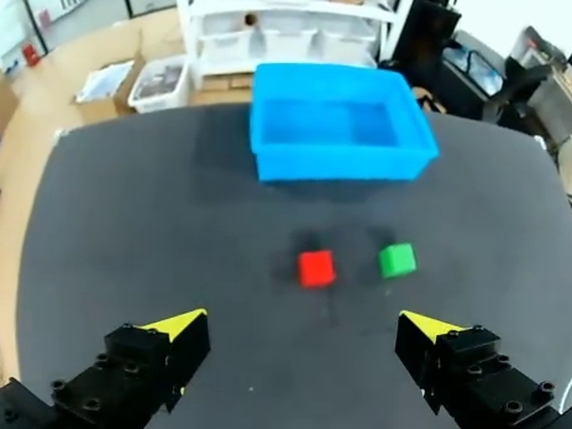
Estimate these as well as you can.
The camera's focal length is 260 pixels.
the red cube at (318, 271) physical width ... 35 mm.
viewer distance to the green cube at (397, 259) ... 274 mm.
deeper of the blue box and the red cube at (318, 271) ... The blue box.
